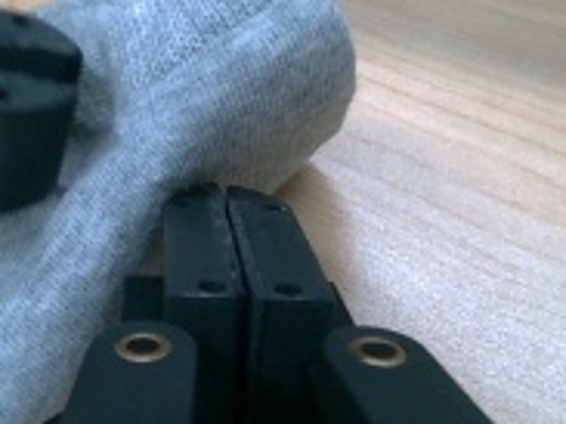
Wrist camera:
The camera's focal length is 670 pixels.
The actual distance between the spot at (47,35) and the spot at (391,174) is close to 0.072 metres.
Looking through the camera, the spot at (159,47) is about 0.086 metres away.
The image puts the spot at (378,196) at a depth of 0.134 metres.
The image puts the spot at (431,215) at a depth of 0.131 metres.
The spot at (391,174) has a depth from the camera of 0.137 metres.
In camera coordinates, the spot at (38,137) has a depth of 0.085 metres.
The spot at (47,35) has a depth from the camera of 0.094 metres.
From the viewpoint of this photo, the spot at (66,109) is 0.086 metres away.
